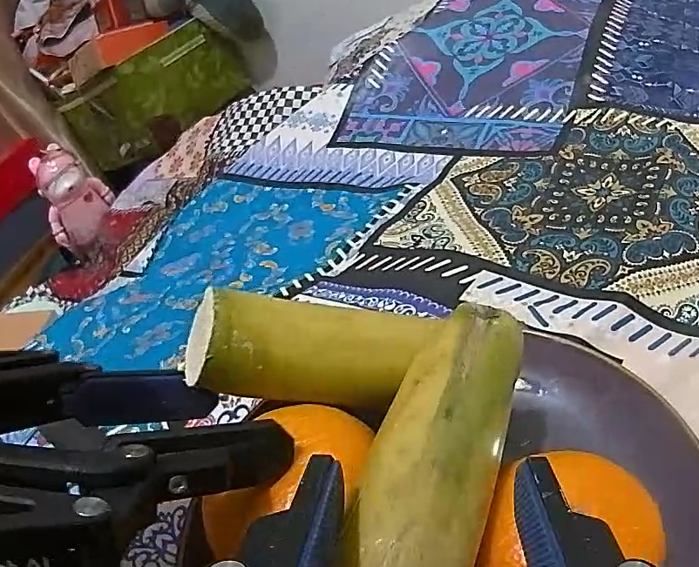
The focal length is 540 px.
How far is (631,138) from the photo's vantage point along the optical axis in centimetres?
31.4

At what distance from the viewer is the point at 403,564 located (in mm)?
103

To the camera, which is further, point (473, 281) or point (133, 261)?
point (133, 261)

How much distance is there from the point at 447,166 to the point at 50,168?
0.799 m

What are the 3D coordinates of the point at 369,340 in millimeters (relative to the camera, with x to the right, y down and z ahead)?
(7, 19, 180)

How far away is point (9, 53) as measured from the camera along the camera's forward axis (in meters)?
1.371

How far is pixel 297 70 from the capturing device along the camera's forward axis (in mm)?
1609

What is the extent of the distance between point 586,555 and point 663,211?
9.62 inches

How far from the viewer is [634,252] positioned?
24.5cm

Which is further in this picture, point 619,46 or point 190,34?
point 190,34

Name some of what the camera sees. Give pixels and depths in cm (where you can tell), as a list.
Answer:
- dark brown plate (654,428): 16.6 cm
- pink toy (72,201): 89.6 cm
- orange (603,507)

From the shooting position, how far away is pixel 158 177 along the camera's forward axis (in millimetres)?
1038

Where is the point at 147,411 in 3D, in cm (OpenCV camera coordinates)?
(-7.1, 4.2, 17.5)

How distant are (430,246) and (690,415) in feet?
0.559

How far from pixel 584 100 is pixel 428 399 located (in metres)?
0.314

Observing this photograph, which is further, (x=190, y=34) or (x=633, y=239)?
(x=190, y=34)

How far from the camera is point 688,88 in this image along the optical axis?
316 millimetres

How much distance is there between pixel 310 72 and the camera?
1.595 metres
